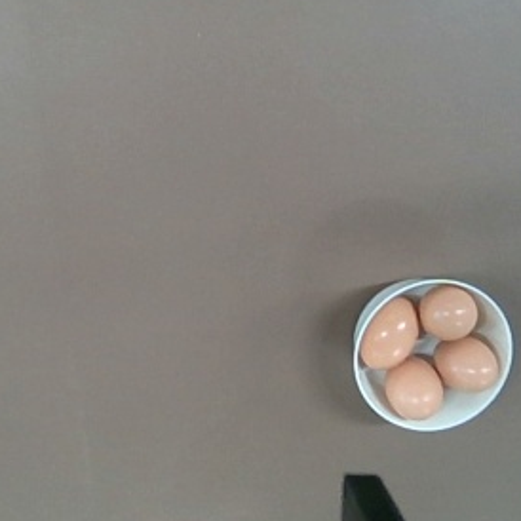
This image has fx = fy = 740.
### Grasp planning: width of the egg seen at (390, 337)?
approx. 3.8 centimeters

